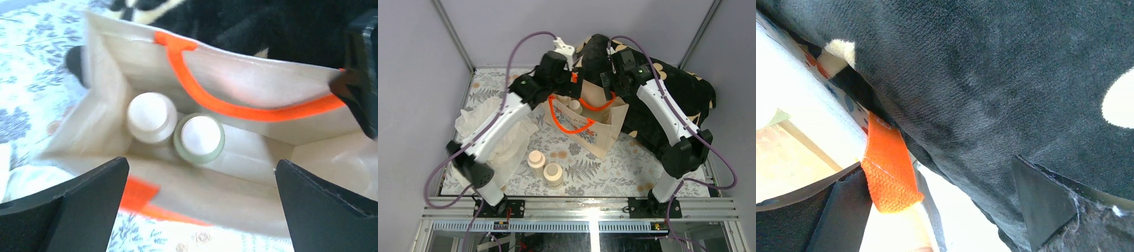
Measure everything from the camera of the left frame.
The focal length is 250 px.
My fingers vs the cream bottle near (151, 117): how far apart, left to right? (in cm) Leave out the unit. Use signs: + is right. -5.9
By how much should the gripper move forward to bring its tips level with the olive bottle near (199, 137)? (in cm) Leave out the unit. 10.2
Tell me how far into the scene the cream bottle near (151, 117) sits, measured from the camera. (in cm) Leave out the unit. 29.3
